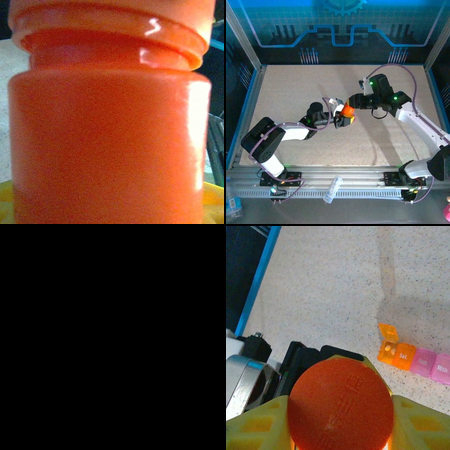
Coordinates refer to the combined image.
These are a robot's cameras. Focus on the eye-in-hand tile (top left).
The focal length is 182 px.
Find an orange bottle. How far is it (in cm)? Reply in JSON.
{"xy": [108, 140], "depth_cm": 4.3}
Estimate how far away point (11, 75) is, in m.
0.46
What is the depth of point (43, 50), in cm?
5.0
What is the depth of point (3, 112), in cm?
34.2
